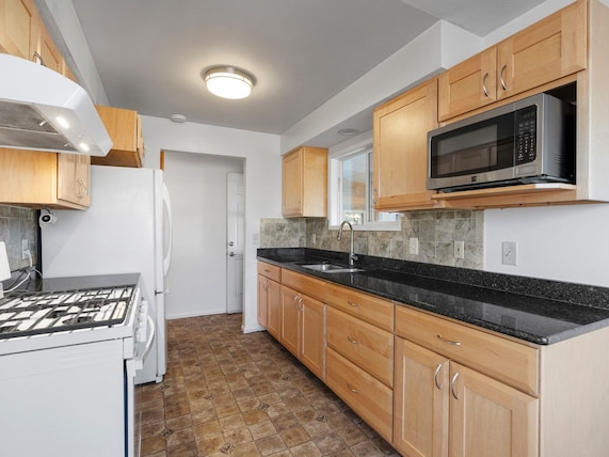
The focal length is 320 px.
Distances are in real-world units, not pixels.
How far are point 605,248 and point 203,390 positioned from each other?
2.56 m

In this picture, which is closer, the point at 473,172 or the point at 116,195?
the point at 473,172

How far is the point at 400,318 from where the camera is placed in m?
1.59

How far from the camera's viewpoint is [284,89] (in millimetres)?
2652

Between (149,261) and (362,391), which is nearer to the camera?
(362,391)

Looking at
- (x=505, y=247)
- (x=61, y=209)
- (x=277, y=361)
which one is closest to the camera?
(x=505, y=247)

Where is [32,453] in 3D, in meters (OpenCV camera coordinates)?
(-0.85, 0.70, 1.04)

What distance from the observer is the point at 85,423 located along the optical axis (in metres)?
1.08

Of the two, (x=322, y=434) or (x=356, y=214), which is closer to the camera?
(x=322, y=434)

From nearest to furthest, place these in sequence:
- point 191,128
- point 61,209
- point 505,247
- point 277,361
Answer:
point 505,247, point 61,209, point 277,361, point 191,128

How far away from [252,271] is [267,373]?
130 cm

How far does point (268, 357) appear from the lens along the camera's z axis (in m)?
3.01

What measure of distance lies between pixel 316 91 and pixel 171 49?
1.12 meters

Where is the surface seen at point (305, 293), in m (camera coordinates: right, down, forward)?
(0.01, 0.52, 2.58)

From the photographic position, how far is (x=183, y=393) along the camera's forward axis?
7.80 feet

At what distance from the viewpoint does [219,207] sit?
449 cm

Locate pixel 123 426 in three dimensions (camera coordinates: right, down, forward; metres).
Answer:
(-0.62, 0.68, 1.13)

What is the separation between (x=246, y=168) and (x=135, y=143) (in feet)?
5.23

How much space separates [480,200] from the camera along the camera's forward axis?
1615 millimetres

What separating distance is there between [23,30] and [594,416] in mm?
2540

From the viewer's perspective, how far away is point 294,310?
2.77 metres

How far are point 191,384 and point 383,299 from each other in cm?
172

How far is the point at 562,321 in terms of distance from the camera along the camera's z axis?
1169 millimetres
